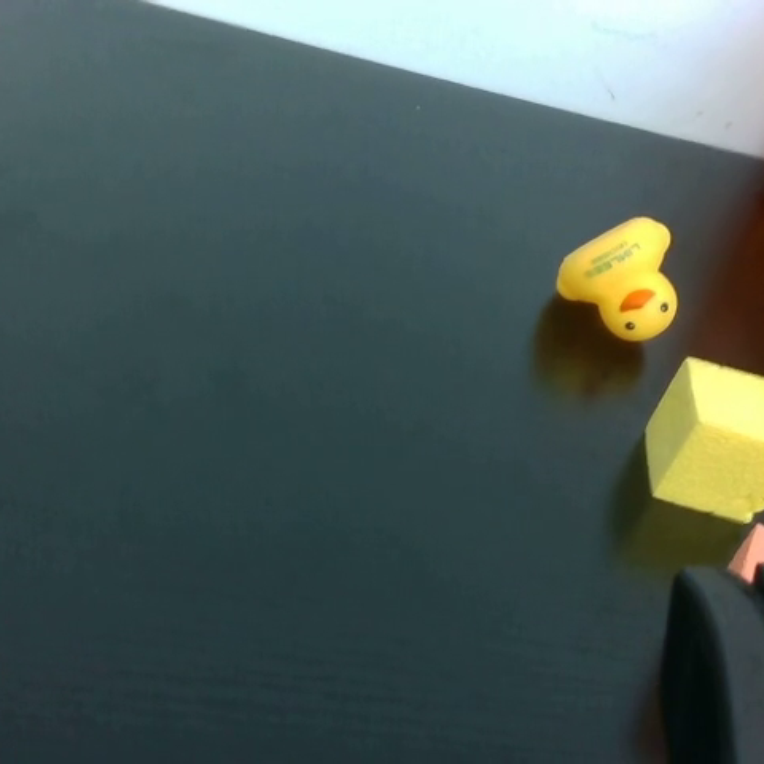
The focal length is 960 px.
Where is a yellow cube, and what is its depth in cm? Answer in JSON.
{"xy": [726, 446], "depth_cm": 31.7}
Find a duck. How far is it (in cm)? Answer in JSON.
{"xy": [613, 271], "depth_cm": 39.0}
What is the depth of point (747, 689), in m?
0.083
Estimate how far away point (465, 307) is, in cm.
39.8
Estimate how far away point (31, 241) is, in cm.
36.3
